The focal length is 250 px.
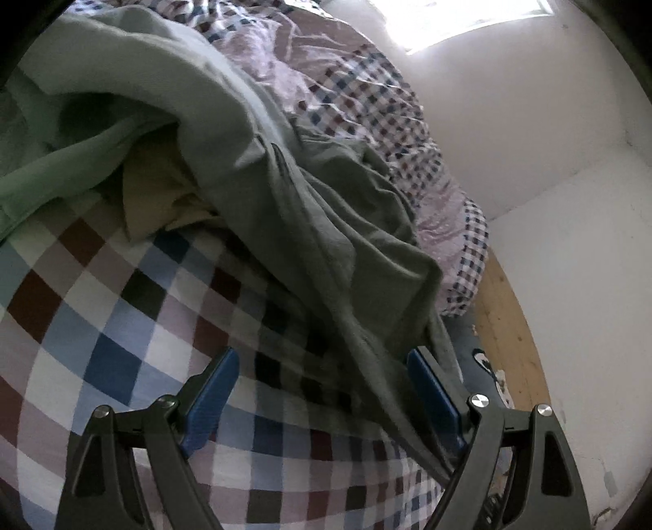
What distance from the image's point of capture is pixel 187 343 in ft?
0.408

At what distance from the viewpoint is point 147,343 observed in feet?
0.332

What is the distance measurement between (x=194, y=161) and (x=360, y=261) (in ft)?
0.408

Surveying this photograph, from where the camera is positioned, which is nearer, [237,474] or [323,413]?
[237,474]

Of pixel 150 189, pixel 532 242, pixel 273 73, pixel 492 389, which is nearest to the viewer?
pixel 150 189

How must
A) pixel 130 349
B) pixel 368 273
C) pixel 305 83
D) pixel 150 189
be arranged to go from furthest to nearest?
pixel 305 83, pixel 368 273, pixel 150 189, pixel 130 349

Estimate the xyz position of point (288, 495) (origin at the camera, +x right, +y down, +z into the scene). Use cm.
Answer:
(-2.1, 13.7, 11.9)

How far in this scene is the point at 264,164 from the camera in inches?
5.61

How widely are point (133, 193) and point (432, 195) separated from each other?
0.943 meters

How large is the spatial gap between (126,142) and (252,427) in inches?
6.79

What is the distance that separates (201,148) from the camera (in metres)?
0.110

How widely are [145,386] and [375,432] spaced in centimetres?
23.3

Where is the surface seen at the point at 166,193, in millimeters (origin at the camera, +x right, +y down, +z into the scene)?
(-95, -55, 127)

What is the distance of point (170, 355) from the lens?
111mm

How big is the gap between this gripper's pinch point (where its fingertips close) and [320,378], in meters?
0.099

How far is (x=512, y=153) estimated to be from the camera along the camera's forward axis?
1.007 meters

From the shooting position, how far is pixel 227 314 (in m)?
0.164

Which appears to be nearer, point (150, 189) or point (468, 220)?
point (150, 189)

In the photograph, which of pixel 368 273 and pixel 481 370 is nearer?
pixel 368 273

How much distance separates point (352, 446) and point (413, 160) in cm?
82.3

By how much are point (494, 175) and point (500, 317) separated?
83.9 cm

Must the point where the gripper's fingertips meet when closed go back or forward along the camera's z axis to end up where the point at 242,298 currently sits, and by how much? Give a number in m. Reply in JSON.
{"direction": "forward", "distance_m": 0.054}

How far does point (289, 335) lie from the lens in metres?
0.210

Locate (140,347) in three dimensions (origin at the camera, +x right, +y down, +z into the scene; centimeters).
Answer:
(-8.7, 3.1, 9.7)

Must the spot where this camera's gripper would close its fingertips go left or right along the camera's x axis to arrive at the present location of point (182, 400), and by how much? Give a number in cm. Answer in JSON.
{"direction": "left", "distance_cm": 4.6}

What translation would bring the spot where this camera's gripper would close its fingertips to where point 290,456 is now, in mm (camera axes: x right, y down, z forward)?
(-20, 80, 7)

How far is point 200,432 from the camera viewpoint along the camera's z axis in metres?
0.067
